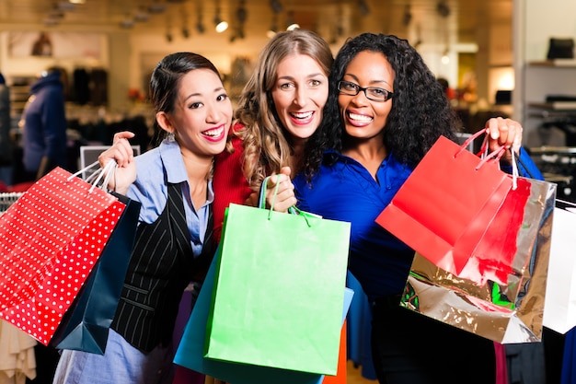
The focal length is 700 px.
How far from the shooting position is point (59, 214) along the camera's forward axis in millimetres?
1697

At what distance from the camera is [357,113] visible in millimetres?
2004

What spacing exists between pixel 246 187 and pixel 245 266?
521mm

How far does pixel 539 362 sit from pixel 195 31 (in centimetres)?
1270

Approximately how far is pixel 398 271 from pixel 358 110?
0.47m

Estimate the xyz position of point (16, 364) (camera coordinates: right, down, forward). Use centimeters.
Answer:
(-104, 66, 270)

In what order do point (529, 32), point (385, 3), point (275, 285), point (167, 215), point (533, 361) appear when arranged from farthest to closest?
1. point (385, 3)
2. point (529, 32)
3. point (533, 361)
4. point (167, 215)
5. point (275, 285)

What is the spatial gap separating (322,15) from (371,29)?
2397mm

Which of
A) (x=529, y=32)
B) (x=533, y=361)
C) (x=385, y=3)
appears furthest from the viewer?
(x=385, y=3)

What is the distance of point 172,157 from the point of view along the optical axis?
1.96m

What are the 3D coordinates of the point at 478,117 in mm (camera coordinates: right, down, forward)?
(2409, -945, 8914)

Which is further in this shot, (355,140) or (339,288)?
(355,140)

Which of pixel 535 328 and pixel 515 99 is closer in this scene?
pixel 535 328

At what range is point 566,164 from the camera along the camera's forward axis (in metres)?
4.22

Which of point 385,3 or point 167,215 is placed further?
point 385,3

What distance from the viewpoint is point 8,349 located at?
8.71ft

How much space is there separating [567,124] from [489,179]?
168 inches

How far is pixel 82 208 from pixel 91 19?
11.9m

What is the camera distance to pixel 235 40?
1416 cm

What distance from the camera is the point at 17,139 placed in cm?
882

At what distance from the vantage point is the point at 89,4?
10461 mm

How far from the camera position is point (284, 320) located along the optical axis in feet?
5.23

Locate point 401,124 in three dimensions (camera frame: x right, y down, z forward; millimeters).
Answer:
(333, -197, 2061)
